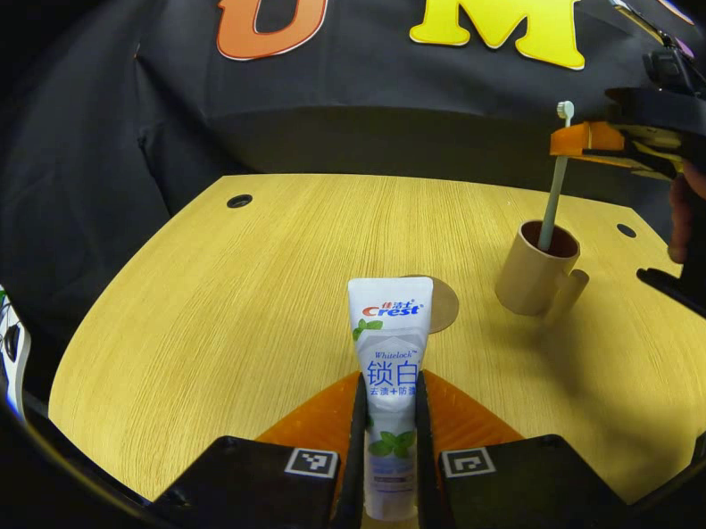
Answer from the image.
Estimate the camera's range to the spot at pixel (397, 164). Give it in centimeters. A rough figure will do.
55 cm
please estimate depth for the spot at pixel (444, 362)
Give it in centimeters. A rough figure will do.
24 cm
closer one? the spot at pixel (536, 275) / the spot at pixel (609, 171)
the spot at pixel (536, 275)
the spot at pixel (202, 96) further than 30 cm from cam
yep
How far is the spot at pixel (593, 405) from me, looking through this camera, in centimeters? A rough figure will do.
17 cm
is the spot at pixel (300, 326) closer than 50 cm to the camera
yep
